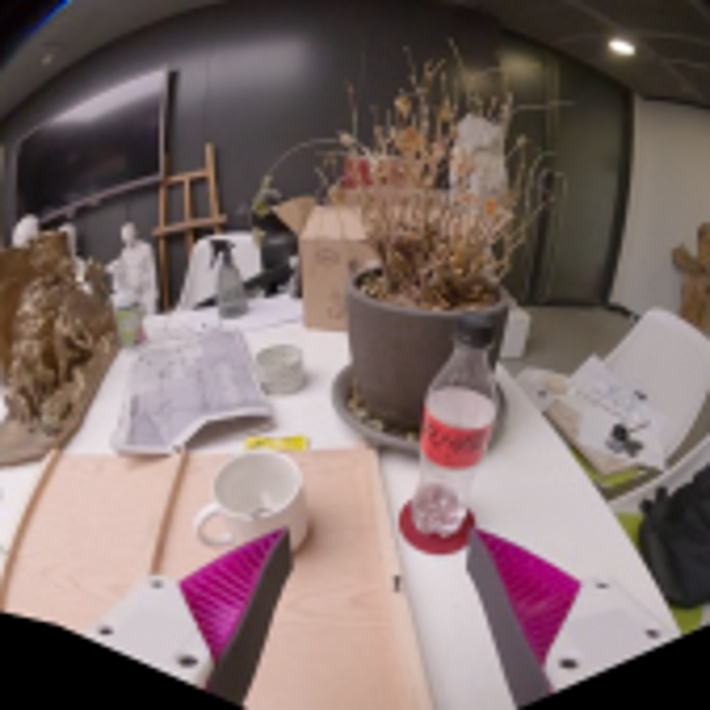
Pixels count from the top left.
### Give the pixel coordinates of a white cup. Format: JSON
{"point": [262, 489]}

### Need depth of the red coaster from the camera. Give it in centimeters. Format: JSON
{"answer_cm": 35.0}

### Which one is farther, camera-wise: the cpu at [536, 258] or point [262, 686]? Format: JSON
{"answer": null}

### From this vantage point, how far off is the light table at [355, 623], in centimeters? Format: JSON
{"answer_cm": 27.1}

### Depth of the open newspaper from the viewer, in centimeters? Format: JSON
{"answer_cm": 62.6}

